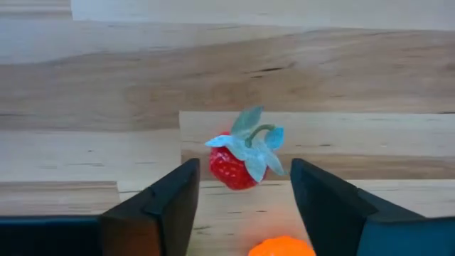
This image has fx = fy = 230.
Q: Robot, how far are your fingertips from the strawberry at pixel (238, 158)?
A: I'd put it at 1.0 cm.
